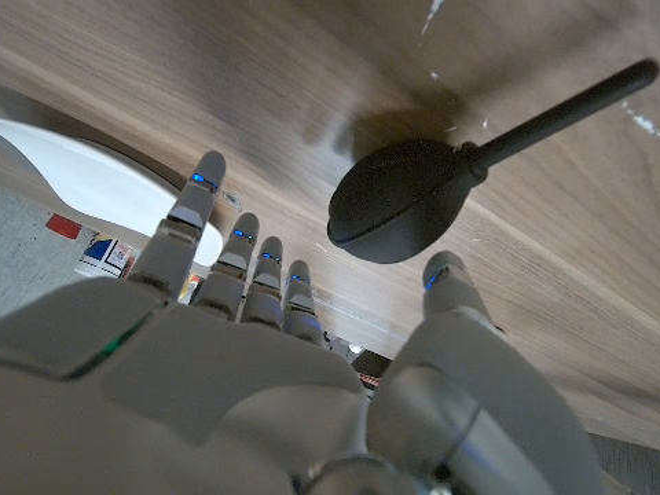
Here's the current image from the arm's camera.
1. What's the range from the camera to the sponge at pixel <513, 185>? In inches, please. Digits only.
no sponge in view
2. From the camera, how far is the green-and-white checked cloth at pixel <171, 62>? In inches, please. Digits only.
no green-and-white checked cloth in view
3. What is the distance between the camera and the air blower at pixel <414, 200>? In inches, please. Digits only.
5.1
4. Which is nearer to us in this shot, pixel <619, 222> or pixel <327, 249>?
pixel <619, 222>
